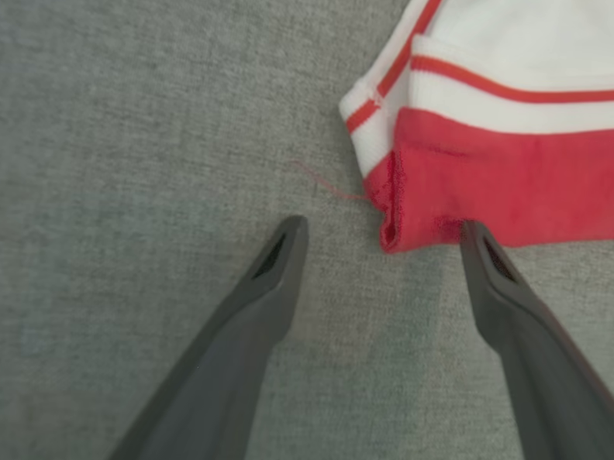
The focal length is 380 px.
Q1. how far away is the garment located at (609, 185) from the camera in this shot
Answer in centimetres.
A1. Approximately 10.4 cm.

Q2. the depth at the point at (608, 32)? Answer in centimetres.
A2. Approximately 9.7 cm.

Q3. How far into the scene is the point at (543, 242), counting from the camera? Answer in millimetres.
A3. Approximately 108 mm.

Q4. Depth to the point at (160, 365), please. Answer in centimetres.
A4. Approximately 9.6 cm.

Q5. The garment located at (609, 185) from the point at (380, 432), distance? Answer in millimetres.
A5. Approximately 103 mm.

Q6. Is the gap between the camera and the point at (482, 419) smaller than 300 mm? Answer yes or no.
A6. Yes.

